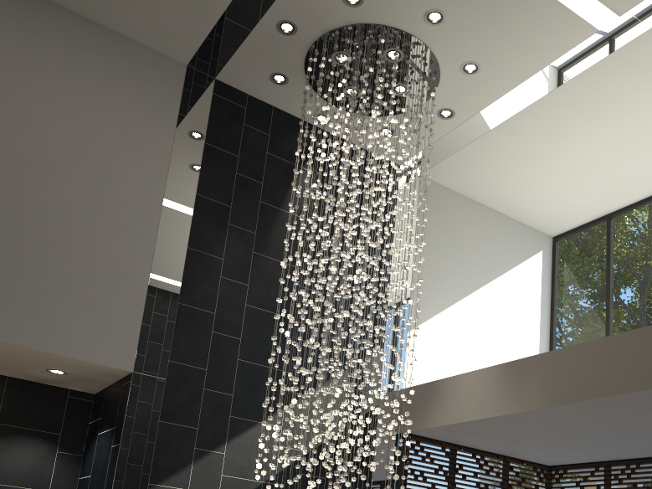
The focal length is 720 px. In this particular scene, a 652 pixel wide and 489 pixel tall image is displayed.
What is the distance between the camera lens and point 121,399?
6.34 metres

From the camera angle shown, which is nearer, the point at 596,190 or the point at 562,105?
the point at 562,105

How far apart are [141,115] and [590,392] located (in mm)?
4748

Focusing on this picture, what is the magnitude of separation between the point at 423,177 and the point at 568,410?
12.5ft

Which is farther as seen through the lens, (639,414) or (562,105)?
(562,105)

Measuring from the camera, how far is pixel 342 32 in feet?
22.8

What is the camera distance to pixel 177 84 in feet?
24.6

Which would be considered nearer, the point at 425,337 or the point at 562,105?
the point at 562,105

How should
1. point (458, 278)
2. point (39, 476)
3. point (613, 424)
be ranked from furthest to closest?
point (458, 278), point (39, 476), point (613, 424)

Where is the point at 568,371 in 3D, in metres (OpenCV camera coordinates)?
(2.02, 1.04, 5.86)

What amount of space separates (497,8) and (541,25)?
431 millimetres

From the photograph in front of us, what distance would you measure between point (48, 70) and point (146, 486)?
3.73m

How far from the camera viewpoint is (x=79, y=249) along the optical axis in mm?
6410

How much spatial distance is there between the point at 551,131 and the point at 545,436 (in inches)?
125

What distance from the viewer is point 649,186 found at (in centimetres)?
854

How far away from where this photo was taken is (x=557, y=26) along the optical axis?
21.6 feet

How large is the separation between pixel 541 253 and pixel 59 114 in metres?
6.08

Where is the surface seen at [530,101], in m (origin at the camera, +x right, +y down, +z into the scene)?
(2.02, -1.37, 7.48)

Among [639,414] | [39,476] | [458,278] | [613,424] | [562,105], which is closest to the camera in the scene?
[639,414]

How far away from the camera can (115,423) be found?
6295mm

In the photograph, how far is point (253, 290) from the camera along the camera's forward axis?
7180 millimetres

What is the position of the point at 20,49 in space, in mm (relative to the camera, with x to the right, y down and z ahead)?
(-2619, -1619, 6757)

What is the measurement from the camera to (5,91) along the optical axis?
21.5 feet
